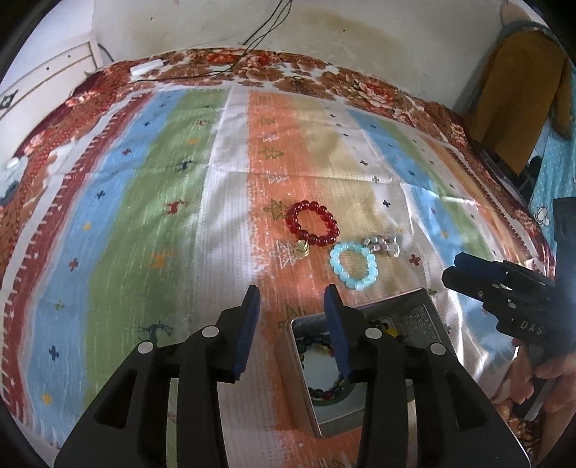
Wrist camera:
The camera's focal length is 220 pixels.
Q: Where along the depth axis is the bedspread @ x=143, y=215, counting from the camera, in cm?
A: 23.9 centimeters, roughly.
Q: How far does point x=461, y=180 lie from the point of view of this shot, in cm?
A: Roughly 59.2 centimeters from the viewpoint.
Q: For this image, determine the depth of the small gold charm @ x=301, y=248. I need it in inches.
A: That's 10.6 inches.
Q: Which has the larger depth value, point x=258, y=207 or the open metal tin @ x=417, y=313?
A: point x=258, y=207
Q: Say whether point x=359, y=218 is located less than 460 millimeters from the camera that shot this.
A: Yes
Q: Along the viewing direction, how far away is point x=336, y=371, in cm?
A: The camera is 18.6 centimeters from point x=336, y=371.
